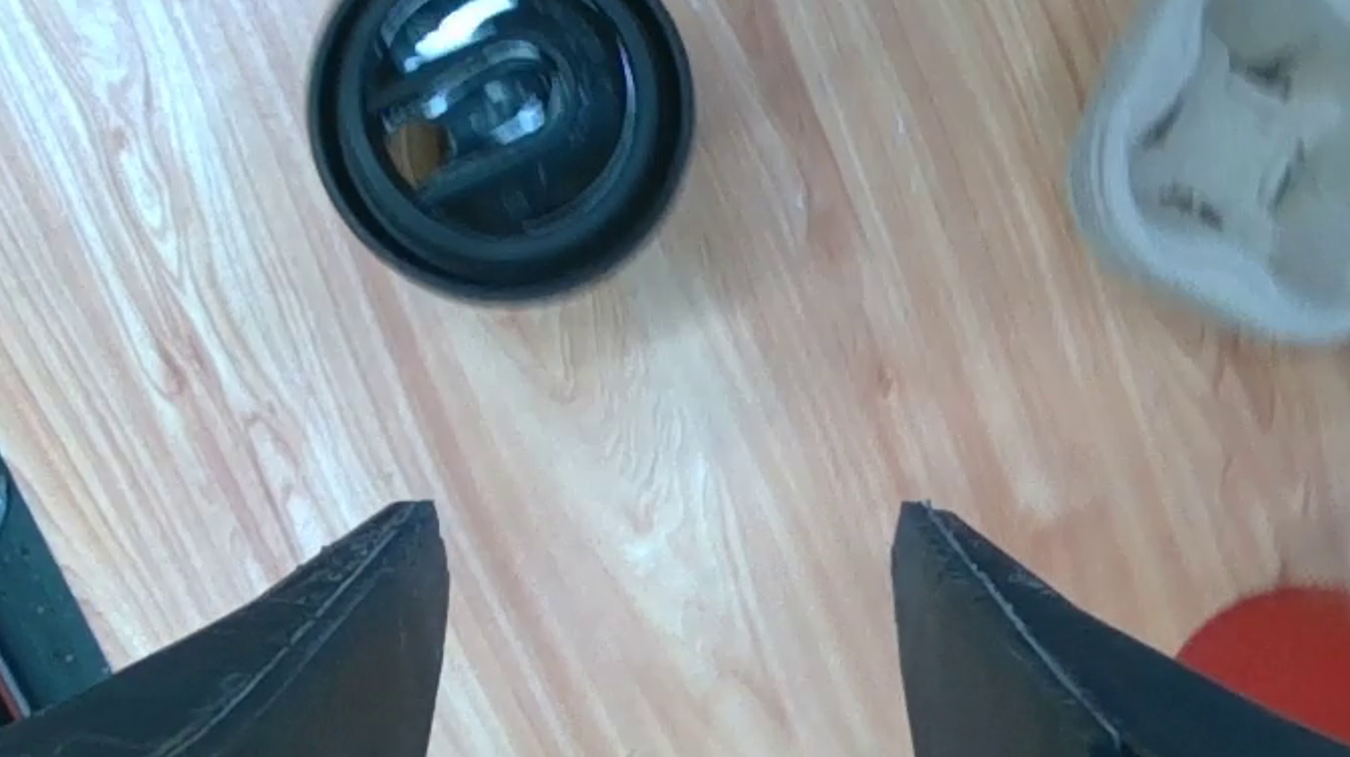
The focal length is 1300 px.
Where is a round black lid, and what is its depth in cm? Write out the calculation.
Pixel: (504, 61)
Endpoints: (311, 109), (692, 109)
Size in the image = 692 - 311 = 381 px
Real size ≈ 8.7 cm
Distance = focal length × real size / size in the image = 1300 × 8.7 / 381 = 29.7 cm
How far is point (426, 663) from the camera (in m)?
0.14
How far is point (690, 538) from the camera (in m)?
0.42
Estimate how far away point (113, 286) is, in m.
0.39
